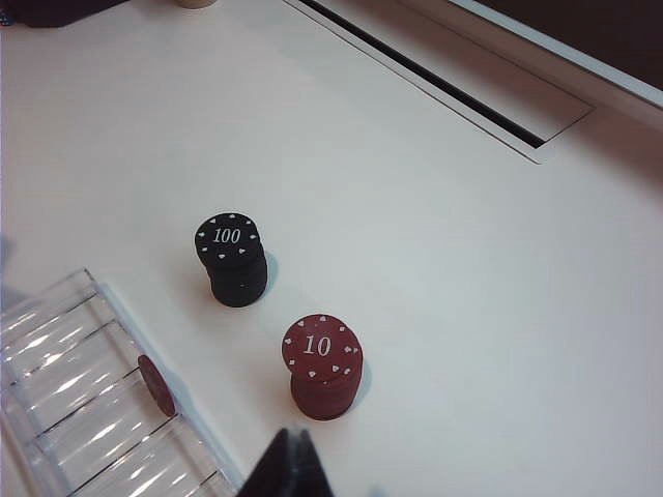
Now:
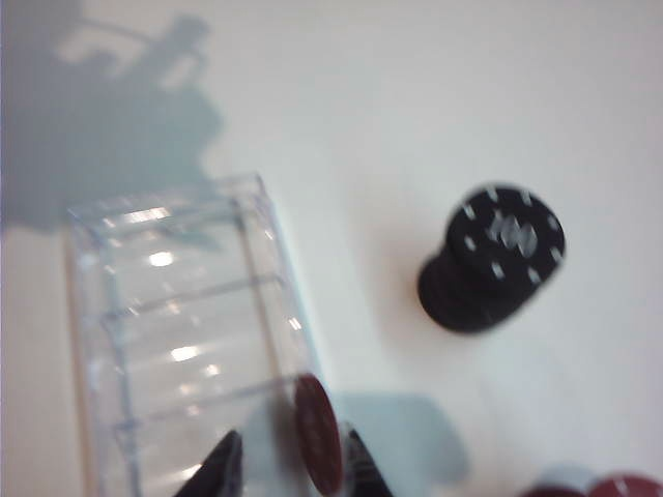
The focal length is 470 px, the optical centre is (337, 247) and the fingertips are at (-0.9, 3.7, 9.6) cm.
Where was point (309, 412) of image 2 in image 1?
[146, 375]
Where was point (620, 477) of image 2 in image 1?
[300, 319]
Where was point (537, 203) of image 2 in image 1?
[237, 215]
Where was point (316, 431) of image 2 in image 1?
[153, 382]
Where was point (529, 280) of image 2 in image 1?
[240, 253]
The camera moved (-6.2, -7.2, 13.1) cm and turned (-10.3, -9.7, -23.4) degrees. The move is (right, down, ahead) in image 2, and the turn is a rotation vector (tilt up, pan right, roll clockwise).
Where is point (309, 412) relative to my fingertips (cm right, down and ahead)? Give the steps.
Match in image 1: (146, 375)
Lens distortion: small
Corrected for the turn = (146, 375) rotated by (10.3, 9.7, 23.4) degrees = (219, 221)
Parallax in y = 221 - 412 = -191 px
Pixels from centre = 221 - 247 = -26 px
Depth = (focal length * move down - pixels from centre * move ahead) / parallax = (470 * (-7.2) - (-26) * 13.1) / (-191) = (-3384 - (-340.6)) / (-191) = -3043.4 / (-191) = 15.9 cm
Right of the camera = (x - centre x) * depth / focal length = (309 - 337) * 15.9 / 470 = -0.9 cm
Down from the camera = (y - centre y) * depth / focal length = (412 - 247) * 15.9 / 470 = 5.6 cm
From the fingertips = (right, down, depth) - fingertips = (-0.9, 5.6, 15.9) - (-0.9, 3.7, 9.6) = (0.0, 1.9, 6.3) cm
Is that point where the fingertips would close? no
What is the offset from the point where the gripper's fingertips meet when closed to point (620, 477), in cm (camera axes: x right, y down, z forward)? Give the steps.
Match in image 1: (300, 319)
Lens distortion: small
Corrected for the turn = (300, 319) rotated by (10.3, 9.7, 23.4) degrees = (369, 232)
Parallax in x = 369 - 620 = -251 px
Pixels from centre = 369 - 337 = 32 px
Depth = (focal length * move right - pixels from centre * move ahead) / parallax = (470 * (-6.2) - 32 * 13.1) / (-251) = (-2914 - 419.2) / (-251) = -3333.2 / (-251) = 13.3 cm
Right of the camera = (x - centre x) * depth / focal length = (620 - 337) * 13.3 / 470 = 8.0 cm
Down from the camera = (y - centre y) * depth / focal length = (477 - 247) * 13.3 / 470 = 6.5 cm
From the fingertips = (right, down, depth) - fingertips = (8.0, 6.5, 13.3) - (-0.9, 3.7, 9.6) = (8.9, 2.8, 3.7) cm
Is that point where the fingertips would close? no
